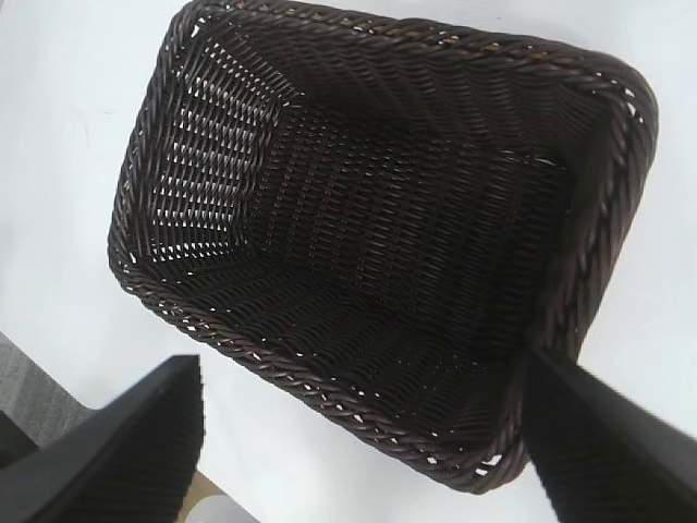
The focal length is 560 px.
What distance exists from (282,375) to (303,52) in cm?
19.0

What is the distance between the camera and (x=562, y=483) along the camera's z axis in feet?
0.34

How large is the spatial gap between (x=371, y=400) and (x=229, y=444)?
194mm

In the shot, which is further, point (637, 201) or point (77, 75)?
point (77, 75)

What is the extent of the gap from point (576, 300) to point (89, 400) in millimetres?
445

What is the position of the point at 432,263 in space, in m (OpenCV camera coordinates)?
(0.050, 0.009, 0.349)

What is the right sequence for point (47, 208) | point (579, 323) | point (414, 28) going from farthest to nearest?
point (47, 208) > point (414, 28) > point (579, 323)

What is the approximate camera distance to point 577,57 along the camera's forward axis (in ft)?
0.74

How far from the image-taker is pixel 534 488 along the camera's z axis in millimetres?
316

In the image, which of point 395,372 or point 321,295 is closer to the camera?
point 395,372

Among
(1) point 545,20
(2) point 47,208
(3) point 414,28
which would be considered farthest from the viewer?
(2) point 47,208

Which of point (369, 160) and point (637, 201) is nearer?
point (637, 201)

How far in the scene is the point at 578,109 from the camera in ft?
0.81

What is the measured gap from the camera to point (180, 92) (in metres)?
0.37

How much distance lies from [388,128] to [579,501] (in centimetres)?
30.8

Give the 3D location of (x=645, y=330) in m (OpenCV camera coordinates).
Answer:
(0.154, 0.043, 0.296)

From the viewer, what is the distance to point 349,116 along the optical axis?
1.294 ft

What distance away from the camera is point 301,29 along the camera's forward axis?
0.30 m

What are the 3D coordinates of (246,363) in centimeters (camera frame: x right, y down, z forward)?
(-5.6, 6.1, 29.7)

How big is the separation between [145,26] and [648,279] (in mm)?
479

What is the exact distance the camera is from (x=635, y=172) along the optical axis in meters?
0.21

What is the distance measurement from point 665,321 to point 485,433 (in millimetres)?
130

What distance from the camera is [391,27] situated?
27.4 centimetres
